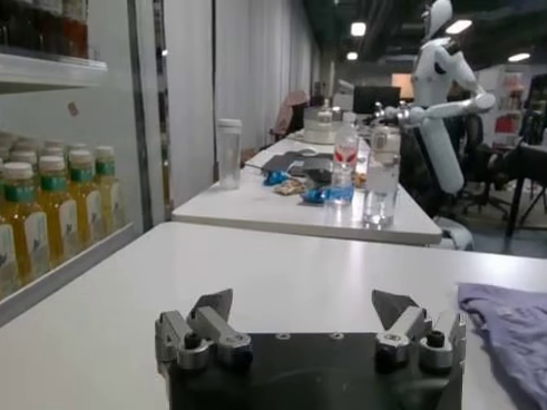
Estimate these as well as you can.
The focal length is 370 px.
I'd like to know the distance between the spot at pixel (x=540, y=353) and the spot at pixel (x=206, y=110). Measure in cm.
295.1cm.
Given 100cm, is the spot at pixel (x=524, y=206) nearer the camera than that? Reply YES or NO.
NO.
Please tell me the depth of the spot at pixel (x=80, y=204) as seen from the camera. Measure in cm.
73.1cm.
